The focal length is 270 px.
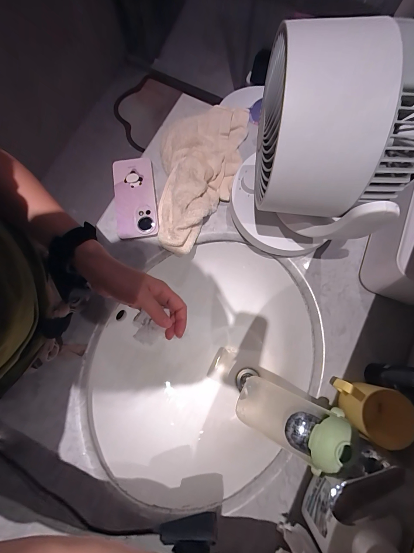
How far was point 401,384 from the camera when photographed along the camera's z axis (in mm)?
366

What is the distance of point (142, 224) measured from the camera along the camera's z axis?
1.616 feet

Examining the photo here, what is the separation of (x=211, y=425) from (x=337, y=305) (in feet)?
1.157

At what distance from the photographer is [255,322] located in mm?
603

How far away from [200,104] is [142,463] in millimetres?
715

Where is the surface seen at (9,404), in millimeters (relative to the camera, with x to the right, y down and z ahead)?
(-324, 210, 438)

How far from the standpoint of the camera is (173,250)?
1.607 ft

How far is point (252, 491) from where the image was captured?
41.5 cm

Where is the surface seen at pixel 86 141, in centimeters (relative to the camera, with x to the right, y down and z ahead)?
(-74.0, -82.6, 163.1)

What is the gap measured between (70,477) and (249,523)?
0.935ft

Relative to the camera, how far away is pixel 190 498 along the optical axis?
435mm

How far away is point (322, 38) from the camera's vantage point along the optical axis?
0.891 ft

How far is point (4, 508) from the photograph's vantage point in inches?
16.13

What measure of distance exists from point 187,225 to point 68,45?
1.552 metres

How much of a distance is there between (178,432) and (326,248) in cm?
46.7

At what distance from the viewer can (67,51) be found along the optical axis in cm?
137.4

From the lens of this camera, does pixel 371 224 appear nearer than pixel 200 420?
Yes

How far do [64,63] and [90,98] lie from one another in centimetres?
19.1

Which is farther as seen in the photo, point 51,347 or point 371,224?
point 51,347

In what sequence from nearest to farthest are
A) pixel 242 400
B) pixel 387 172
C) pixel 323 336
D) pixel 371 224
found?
1. pixel 387 172
2. pixel 371 224
3. pixel 242 400
4. pixel 323 336

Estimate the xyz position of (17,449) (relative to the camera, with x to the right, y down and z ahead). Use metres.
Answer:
(-0.302, 0.276, 0.426)

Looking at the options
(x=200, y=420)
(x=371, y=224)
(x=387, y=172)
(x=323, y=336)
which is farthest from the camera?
(x=200, y=420)

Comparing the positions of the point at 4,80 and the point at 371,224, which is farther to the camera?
the point at 4,80
